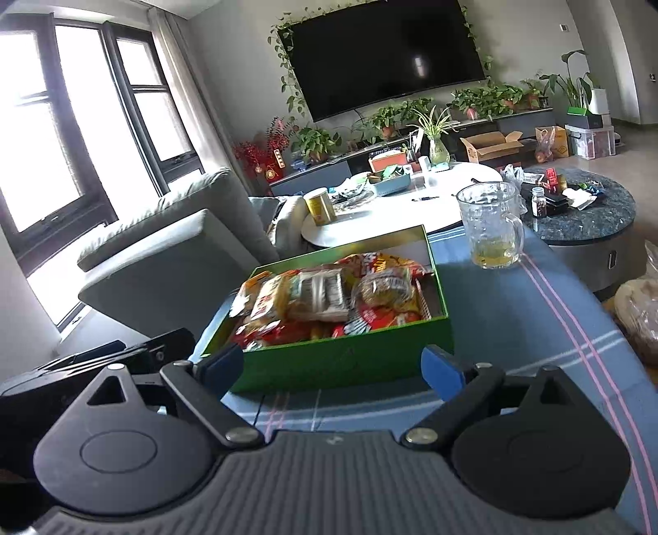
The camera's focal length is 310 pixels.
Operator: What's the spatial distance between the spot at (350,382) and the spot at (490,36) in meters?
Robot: 3.05 metres
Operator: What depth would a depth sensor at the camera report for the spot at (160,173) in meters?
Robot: 1.73 metres
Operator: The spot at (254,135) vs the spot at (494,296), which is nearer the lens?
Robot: the spot at (494,296)
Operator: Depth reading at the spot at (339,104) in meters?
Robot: 2.29 metres
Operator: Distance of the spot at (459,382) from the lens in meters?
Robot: 0.09 metres
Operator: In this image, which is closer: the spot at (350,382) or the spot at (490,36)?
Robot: the spot at (350,382)
